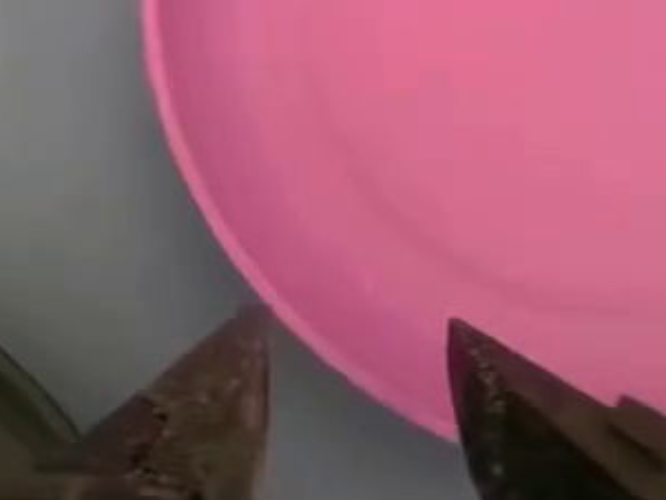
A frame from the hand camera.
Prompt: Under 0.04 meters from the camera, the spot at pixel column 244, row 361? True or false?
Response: false

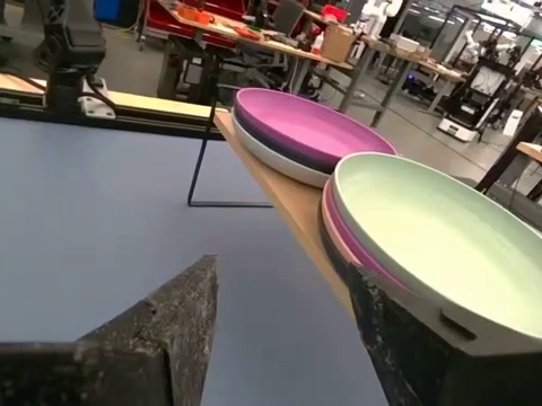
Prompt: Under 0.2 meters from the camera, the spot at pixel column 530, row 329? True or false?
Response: false

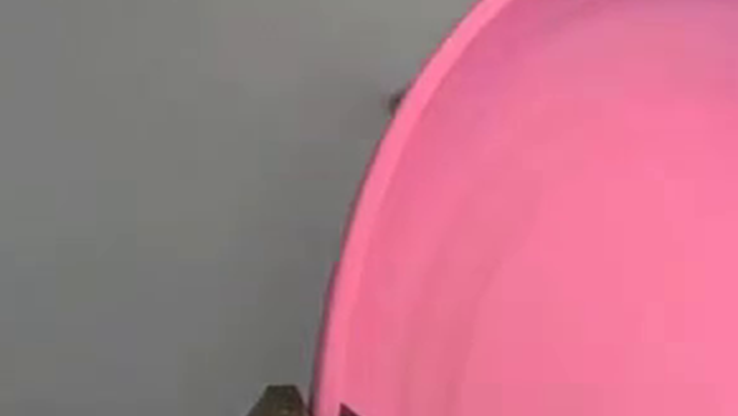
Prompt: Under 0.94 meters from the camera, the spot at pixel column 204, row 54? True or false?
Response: true

